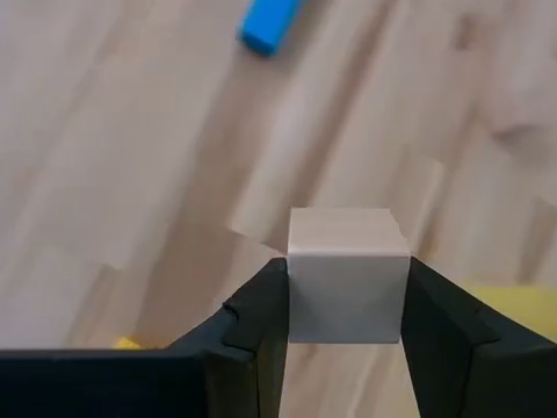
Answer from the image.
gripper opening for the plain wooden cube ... 3.0 cm
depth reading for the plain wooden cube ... 9.5 cm
